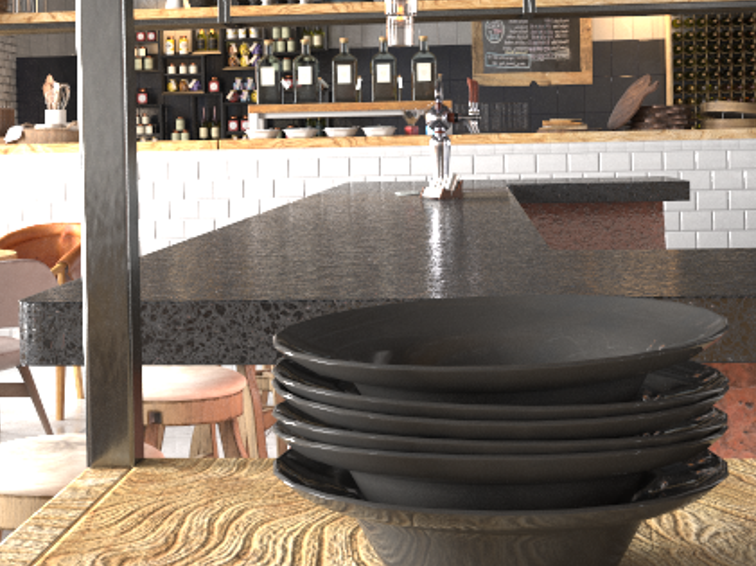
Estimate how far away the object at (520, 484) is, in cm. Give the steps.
Opposite edges: (290, 452), (699, 455)
Real size ≈ 23.6 cm
Size in the image = √((699 - 290)² + (455 - 452)²) = 409 px
Focal length ≈ 1590 px
Depth = focal length × real size / size in the image = 1590 × 23.6 / 409 = 91.7 cm
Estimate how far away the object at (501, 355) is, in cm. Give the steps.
Opposite edges: (275, 341), (714, 341)
Real size ≈ 25.2 cm
Size in the image = 714 - 275 = 439 px
Depth = focal length × real size / size in the image = 1590 × 25.2 / 439 = 91.3 cm
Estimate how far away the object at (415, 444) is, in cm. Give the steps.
Opposite edges: (273, 427), (722, 433)
Real size ≈ 25.9 cm
Size in the image = √((722 - 273)² + (433 - 427)²) = 449 px
Depth = focal length × real size / size in the image = 1590 × 25.9 / 449 = 91.7 cm
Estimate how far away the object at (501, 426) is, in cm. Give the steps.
Opposite edges: (276, 421), (714, 409)
Real size ≈ 25.2 cm
Size in the image = √((714 - 276)² + (421 - 409)²) = 438 px
Depth = focal length × real size / size in the image = 1590 × 25.2 / 438 = 91.5 cm
